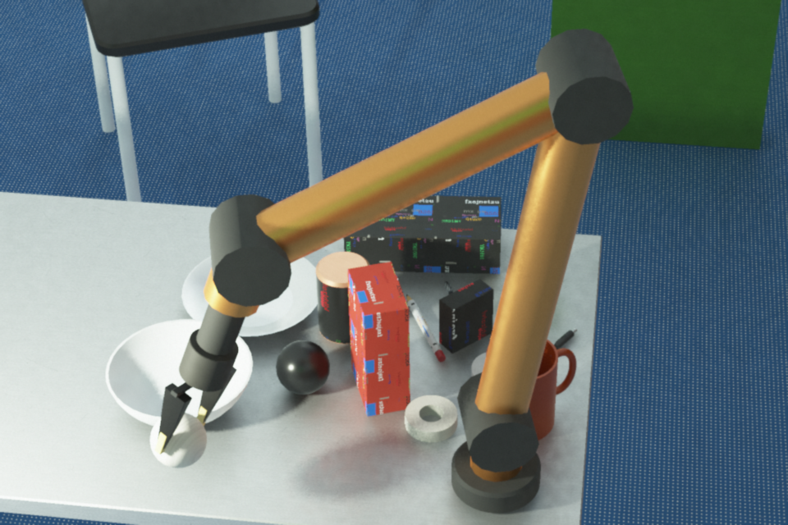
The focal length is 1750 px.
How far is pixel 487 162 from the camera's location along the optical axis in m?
1.84

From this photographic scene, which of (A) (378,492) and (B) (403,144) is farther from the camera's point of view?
(A) (378,492)

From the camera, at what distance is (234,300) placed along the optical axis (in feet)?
6.23

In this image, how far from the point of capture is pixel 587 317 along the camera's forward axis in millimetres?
2434

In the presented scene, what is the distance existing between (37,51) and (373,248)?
1907mm

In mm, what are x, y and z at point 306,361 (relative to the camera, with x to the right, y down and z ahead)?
(-114, 129, 2280)

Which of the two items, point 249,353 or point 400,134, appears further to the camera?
point 400,134

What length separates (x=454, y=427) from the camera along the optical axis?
7.415 feet

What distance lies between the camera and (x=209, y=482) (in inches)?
86.81

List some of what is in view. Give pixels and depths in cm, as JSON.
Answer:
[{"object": "box", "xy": [465, 316], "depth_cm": 235.5}, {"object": "plug", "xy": [565, 338], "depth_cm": 238.8}]

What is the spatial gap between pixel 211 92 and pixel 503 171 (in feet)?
2.38

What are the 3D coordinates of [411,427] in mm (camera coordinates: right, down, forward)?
(23, 213, 2253)

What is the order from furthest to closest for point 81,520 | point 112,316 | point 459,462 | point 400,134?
point 400,134 → point 81,520 → point 112,316 → point 459,462

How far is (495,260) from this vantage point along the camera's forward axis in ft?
8.18

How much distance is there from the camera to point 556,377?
2.22m

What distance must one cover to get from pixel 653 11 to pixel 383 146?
25.78 inches

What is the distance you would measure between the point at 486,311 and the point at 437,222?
0.18 m

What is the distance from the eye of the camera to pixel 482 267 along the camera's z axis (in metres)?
2.50
